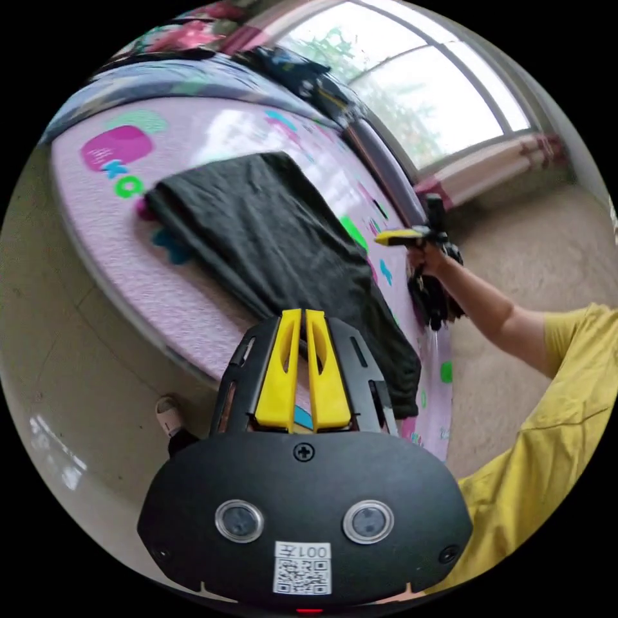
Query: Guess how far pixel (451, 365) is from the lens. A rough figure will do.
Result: Approximately 78 cm.
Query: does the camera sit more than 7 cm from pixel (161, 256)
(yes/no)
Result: Yes.
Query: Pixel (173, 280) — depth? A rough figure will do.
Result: Its depth is about 15 cm.
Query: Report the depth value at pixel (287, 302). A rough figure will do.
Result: Looks like 24 cm.
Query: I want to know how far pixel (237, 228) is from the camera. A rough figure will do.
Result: Approximately 21 cm.
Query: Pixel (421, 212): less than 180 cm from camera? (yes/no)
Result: Yes.
